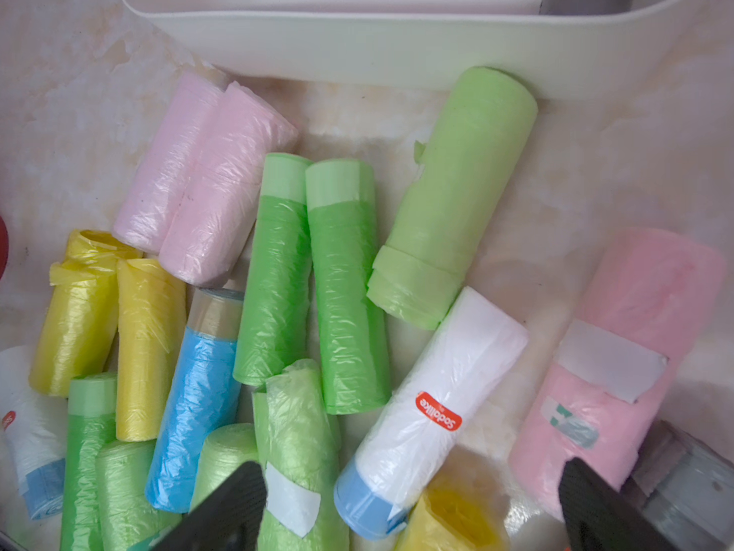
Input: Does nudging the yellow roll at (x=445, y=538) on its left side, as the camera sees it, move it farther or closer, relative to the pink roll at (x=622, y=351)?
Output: closer
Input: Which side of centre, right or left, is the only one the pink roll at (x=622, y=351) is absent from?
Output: left
